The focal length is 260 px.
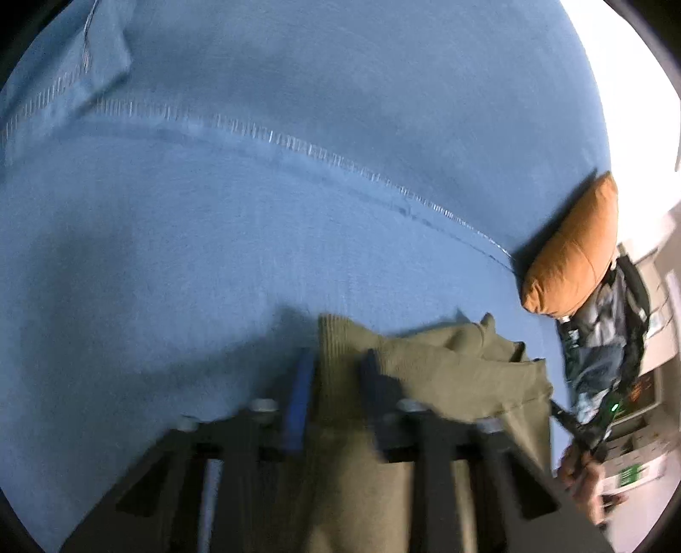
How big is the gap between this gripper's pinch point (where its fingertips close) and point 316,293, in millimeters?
50

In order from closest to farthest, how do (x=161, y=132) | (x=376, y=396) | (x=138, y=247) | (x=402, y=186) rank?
(x=376, y=396), (x=138, y=247), (x=161, y=132), (x=402, y=186)

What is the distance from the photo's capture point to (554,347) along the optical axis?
23.75 inches

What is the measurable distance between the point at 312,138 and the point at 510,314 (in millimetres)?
425

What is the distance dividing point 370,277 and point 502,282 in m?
0.365

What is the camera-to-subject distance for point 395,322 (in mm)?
202

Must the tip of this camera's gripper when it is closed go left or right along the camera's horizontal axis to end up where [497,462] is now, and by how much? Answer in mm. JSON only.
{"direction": "right", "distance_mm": 45}

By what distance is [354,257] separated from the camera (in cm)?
20.2

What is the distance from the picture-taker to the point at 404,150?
24.9 centimetres

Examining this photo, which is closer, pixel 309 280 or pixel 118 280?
pixel 118 280

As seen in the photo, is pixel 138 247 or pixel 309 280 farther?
pixel 309 280

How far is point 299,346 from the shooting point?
146 millimetres

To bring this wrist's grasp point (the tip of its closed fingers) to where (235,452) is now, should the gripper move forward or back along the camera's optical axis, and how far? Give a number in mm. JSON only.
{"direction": "back", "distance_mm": 73}

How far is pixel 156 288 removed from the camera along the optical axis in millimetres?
110

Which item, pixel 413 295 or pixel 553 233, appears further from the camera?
pixel 553 233

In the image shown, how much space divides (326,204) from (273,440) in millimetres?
180

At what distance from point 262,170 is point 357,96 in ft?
0.371

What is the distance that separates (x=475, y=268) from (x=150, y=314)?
1.300 feet

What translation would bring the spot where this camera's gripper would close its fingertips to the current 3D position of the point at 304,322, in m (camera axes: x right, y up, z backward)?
(-0.019, 0.014, -0.024)

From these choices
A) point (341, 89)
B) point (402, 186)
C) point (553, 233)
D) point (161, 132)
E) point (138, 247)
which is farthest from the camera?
point (553, 233)

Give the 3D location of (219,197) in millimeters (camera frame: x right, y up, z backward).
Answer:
(-76, 59, -151)

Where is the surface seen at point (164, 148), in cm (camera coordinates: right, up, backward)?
(-12.3, 10.0, -13.7)

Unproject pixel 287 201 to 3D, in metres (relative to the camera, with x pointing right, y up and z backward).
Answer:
(-0.037, 0.063, -0.183)

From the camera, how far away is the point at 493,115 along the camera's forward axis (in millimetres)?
214

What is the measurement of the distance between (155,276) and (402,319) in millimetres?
180

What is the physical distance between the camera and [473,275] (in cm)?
34.4

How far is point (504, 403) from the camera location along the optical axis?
0.227 metres
